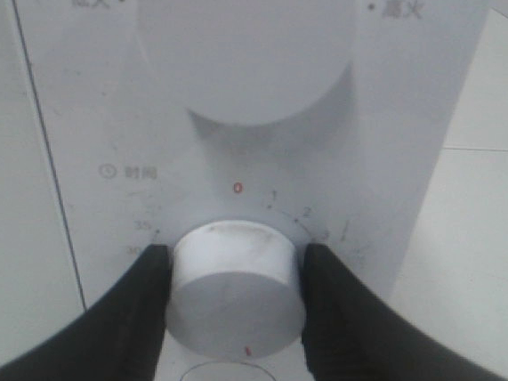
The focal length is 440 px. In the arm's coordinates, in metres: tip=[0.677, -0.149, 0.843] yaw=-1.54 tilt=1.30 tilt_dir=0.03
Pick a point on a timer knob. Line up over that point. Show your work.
Timer knob: pixel (233, 295)
Going straight down, the gripper lands at: (233, 275)
Gap right in the image ≈ 0.000 m
Gap up in the image ≈ -0.011 m
Image right, in the arm's axes = (cos(yaw), sin(yaw)) = (cos(-1.54), sin(-1.54)) = (0.031, -1.000)
Image up, in the arm's axes = (-sin(yaw), cos(yaw)) = (1.000, 0.031)
Move = gap right × image right + gap up × image up = 0.000 × (0.031, -1.000) + (-0.011) × (1.000, 0.031) = (-0.011, 0.000) m
Target = tip + move = (0.677, -0.149) + (-0.011, 0.000) = (0.666, -0.149) m
Length of the move = √((-0.011)² + 0.000²) = 0.011 m
Already lined up (within 0.02 m)? 0.011 < 0.02, so yes
